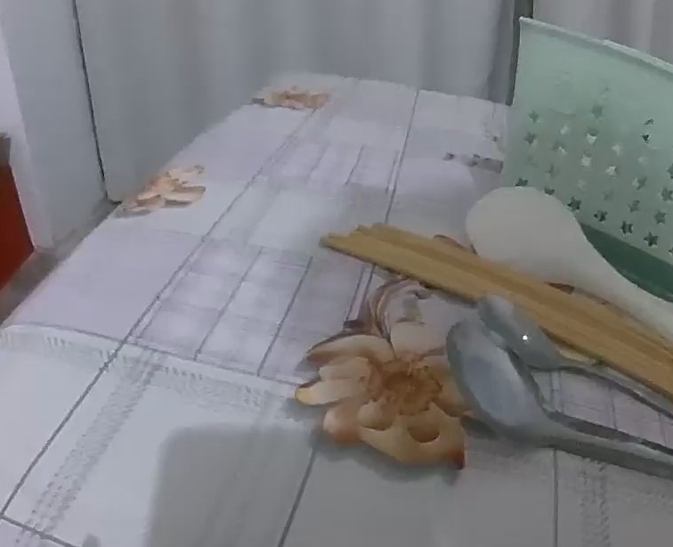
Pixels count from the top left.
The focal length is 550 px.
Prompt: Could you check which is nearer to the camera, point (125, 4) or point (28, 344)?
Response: point (28, 344)

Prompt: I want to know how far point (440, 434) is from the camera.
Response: about 8.1 inches

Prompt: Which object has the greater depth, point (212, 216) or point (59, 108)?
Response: point (59, 108)

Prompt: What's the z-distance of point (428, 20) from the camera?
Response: about 41.0 inches

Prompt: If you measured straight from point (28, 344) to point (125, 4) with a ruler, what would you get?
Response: about 44.9 inches

